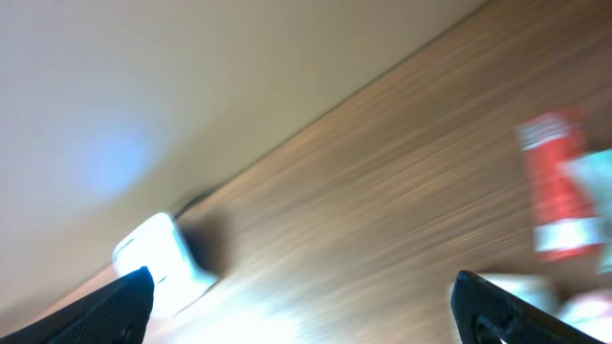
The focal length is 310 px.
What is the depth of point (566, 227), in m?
0.288
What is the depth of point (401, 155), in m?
0.404
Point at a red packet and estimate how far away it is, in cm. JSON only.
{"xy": [568, 233], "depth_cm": 28.7}
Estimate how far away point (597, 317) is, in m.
0.259
